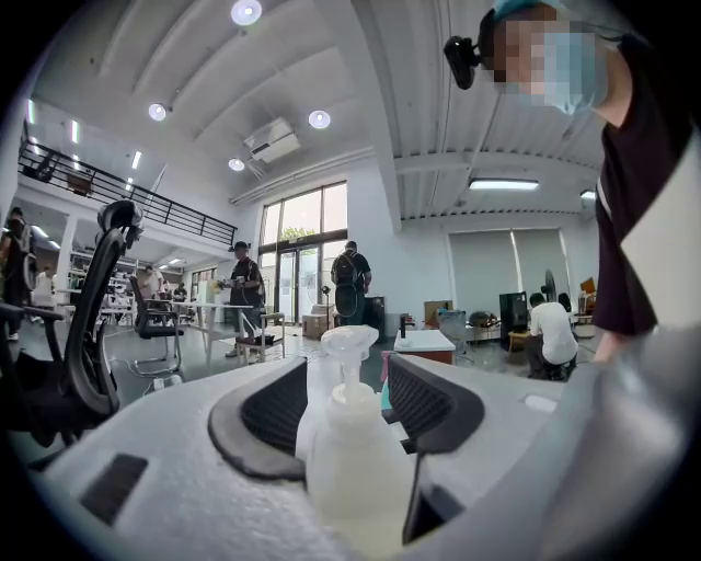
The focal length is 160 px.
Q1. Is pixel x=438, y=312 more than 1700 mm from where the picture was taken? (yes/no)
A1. yes

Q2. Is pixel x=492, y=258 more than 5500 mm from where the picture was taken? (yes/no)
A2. no

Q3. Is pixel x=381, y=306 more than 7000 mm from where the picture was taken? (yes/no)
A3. no

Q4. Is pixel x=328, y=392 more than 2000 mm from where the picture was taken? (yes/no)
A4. no

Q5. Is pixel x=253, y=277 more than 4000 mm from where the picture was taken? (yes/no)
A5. no

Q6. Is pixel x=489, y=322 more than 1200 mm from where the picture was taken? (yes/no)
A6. yes

